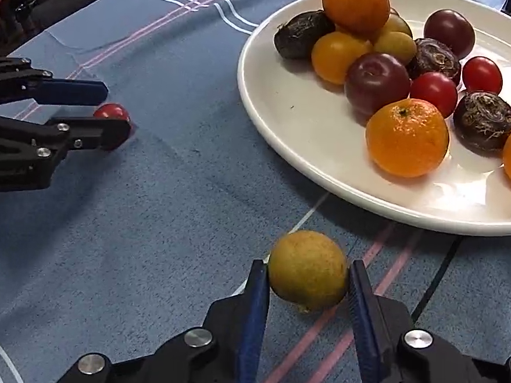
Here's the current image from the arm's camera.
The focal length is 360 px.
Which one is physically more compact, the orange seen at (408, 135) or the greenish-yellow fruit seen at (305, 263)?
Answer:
the greenish-yellow fruit
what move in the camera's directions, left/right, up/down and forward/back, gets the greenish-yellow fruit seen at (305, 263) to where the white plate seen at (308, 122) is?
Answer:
right 0.1 centimeters, up 6.2 centimeters and forward 10.3 centimeters
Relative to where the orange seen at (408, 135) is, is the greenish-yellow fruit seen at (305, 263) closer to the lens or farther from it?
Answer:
closer
